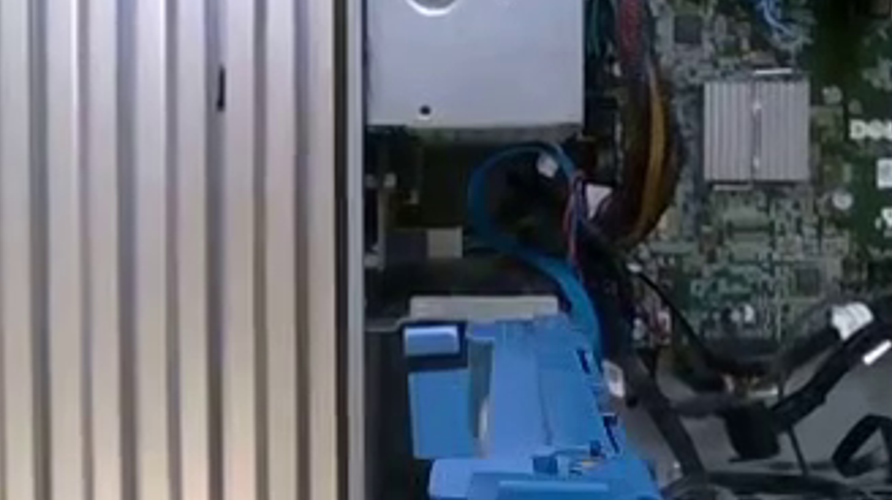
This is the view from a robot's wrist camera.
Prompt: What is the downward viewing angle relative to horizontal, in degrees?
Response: 88

